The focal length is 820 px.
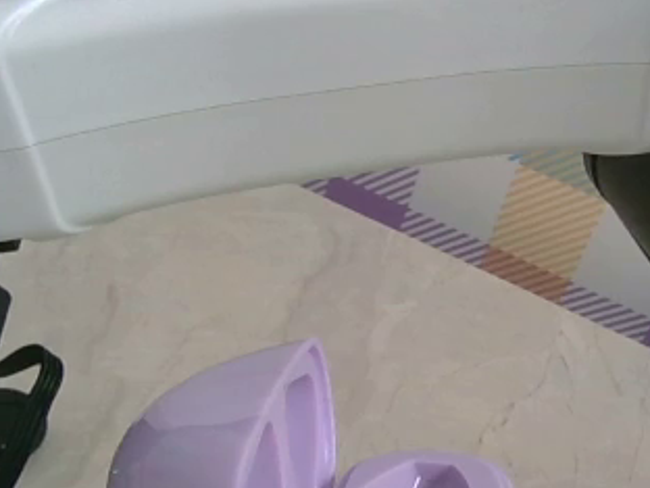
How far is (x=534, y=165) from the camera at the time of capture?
74.9 cm

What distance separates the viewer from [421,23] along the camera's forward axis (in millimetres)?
191

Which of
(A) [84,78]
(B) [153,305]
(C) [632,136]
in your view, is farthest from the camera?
(B) [153,305]

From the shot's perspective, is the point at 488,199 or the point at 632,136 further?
the point at 488,199

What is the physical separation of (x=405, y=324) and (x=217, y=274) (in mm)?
148

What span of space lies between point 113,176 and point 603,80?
0.391 feet

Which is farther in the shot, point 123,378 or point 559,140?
point 123,378

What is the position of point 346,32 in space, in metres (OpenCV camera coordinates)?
(0.005, -0.047, 0.191)

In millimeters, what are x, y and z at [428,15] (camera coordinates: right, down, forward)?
(24, -51, 190)

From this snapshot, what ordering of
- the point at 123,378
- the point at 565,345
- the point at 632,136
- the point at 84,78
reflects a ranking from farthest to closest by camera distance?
the point at 565,345 → the point at 123,378 → the point at 632,136 → the point at 84,78

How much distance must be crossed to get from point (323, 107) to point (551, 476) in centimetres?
39.9

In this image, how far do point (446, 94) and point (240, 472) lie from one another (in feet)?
0.50

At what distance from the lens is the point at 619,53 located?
0.640 ft

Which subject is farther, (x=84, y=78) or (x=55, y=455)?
(x=55, y=455)

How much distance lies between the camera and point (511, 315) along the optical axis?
26.47 inches

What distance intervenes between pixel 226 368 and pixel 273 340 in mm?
501

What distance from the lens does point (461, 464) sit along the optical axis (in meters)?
0.09

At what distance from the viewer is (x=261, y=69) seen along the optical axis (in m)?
0.19

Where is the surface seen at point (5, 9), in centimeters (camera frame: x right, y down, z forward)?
(-6.4, -4.7, 18.0)

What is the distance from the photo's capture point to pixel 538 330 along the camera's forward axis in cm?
66.2

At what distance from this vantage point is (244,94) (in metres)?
0.20

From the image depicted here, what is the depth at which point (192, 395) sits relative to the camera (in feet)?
0.25

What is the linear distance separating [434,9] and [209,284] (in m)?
0.45
